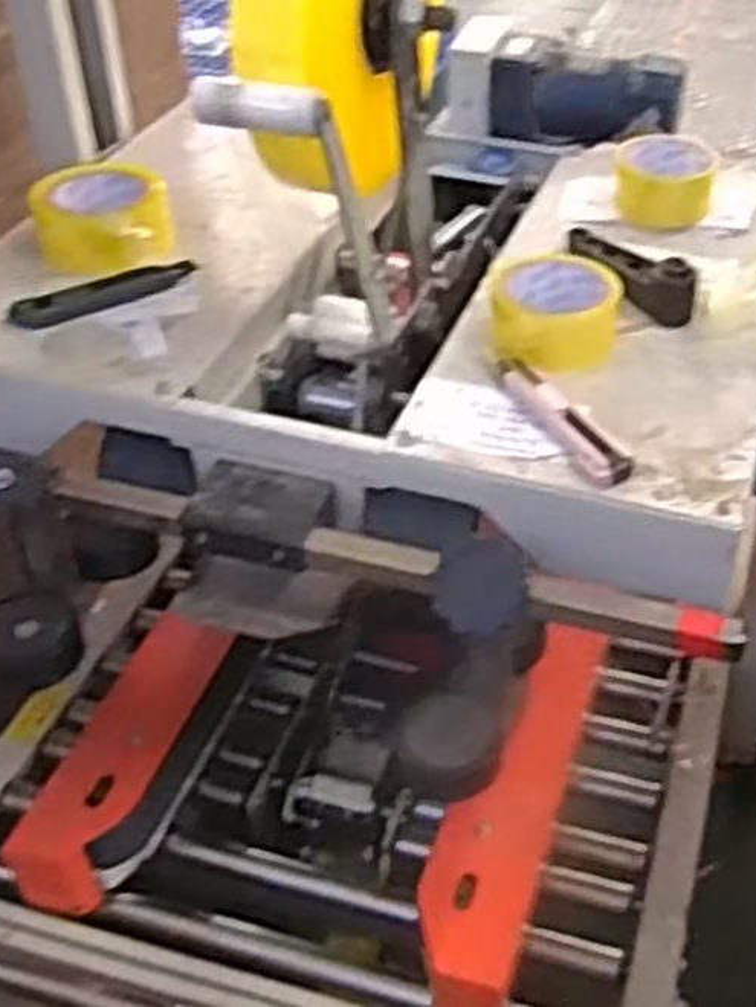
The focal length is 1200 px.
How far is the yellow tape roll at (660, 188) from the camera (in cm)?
113.6
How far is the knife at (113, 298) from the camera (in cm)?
99.1
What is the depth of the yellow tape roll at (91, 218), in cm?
103.6
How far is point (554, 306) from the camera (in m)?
0.939
